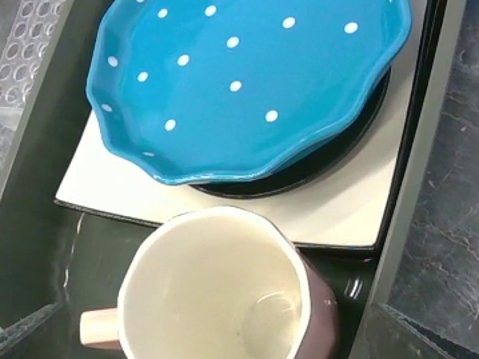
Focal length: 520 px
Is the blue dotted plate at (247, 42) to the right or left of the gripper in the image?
Right
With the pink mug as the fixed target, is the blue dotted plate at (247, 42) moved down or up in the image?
Down
